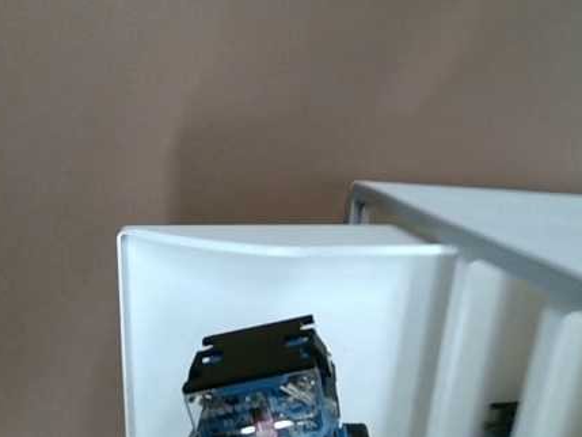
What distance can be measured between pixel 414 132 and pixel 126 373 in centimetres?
26.1

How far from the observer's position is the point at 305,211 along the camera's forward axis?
1.284 feet

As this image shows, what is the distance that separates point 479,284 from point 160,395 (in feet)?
0.642

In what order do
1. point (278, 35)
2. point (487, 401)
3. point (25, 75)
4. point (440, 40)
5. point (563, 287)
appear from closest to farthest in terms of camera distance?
point (563, 287) < point (487, 401) < point (25, 75) < point (278, 35) < point (440, 40)

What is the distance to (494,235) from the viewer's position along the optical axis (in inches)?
9.11

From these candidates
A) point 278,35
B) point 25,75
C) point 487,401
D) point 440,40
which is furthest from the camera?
point 440,40

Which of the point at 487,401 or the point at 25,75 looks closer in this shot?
the point at 487,401

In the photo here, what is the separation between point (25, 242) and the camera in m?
0.347

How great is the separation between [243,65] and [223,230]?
5.23 inches

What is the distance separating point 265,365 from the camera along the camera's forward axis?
0.124 meters

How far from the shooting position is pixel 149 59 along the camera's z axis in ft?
1.118

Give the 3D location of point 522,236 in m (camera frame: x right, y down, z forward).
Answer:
(0.104, 0.008, 0.231)

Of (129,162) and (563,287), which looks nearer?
(563,287)

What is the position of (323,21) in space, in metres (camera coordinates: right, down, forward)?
(0.022, -0.132, 0.362)

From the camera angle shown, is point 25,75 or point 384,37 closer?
point 25,75

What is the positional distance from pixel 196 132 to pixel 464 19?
8.26 inches

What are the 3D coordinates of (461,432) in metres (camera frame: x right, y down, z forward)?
(0.096, 0.120, 0.282)

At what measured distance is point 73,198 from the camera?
0.348 m

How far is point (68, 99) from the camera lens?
335mm

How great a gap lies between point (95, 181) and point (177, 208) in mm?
55

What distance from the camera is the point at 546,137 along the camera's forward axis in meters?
0.426

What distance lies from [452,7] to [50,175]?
29.8 centimetres

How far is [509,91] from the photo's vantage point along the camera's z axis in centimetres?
40.8
